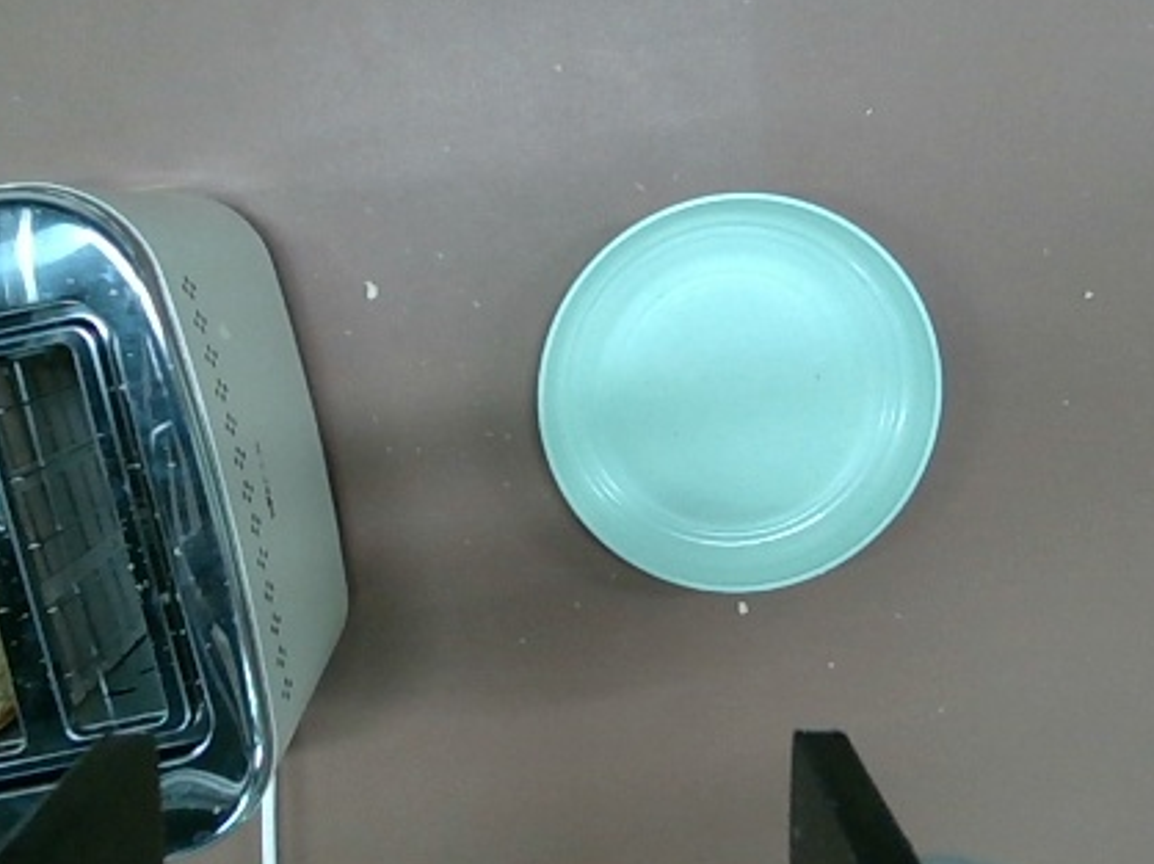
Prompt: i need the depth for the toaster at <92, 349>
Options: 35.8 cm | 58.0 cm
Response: 35.8 cm

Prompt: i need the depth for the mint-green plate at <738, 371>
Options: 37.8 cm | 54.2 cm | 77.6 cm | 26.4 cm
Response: 54.2 cm

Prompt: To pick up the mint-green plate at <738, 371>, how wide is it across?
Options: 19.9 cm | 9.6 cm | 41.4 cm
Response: 19.9 cm

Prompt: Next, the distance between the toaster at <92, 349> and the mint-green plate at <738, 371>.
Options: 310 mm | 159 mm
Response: 310 mm

